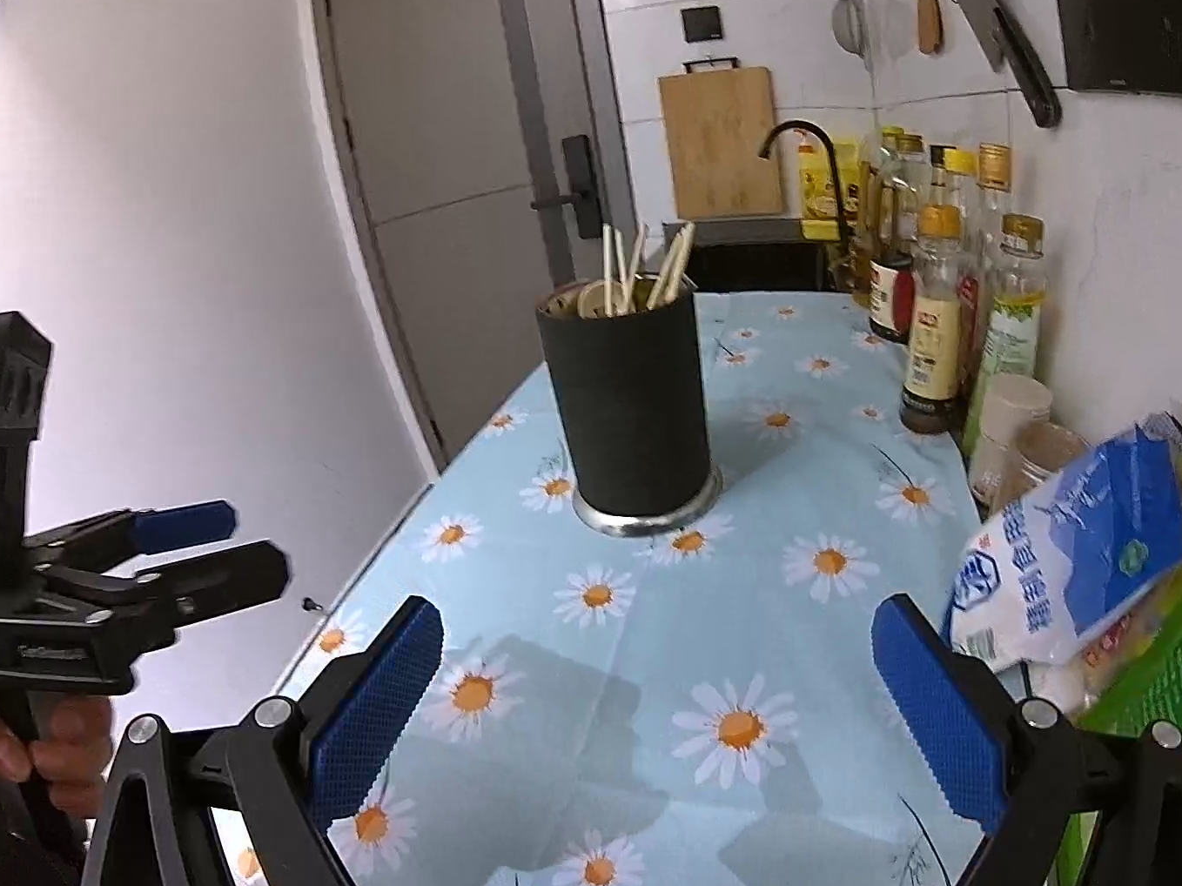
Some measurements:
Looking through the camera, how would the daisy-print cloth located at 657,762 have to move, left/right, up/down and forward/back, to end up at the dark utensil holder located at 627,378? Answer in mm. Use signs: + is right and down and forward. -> -18, -204, +90
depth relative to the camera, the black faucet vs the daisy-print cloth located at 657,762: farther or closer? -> farther
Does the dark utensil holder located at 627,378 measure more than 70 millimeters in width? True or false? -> True
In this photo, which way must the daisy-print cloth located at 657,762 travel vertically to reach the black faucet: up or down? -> up
